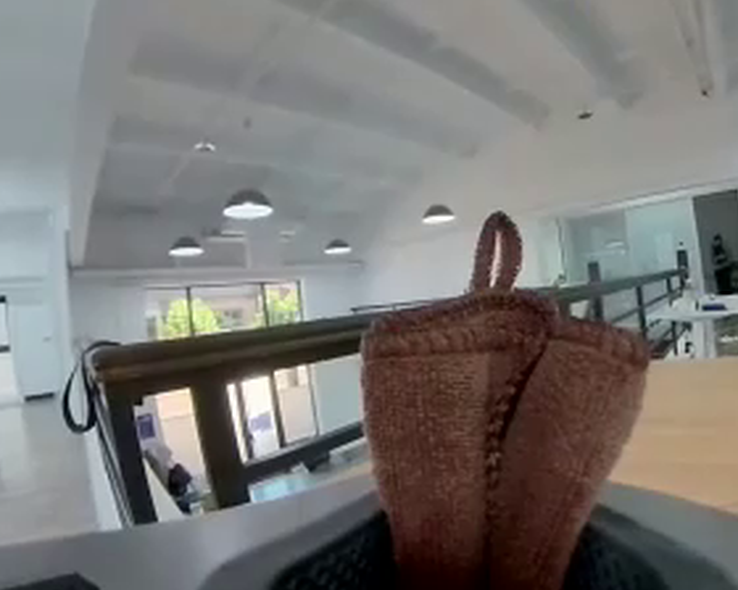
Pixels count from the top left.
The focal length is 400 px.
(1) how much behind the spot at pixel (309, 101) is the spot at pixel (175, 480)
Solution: 3.07 meters.
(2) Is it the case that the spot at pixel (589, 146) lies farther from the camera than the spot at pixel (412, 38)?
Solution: Yes.
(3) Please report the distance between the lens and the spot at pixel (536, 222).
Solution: 6.57 meters.
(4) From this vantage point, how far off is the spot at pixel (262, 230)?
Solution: 8.76 meters.
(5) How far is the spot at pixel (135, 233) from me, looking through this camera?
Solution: 7.91 meters.
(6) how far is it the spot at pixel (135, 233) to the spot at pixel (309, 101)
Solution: 4.99 meters.
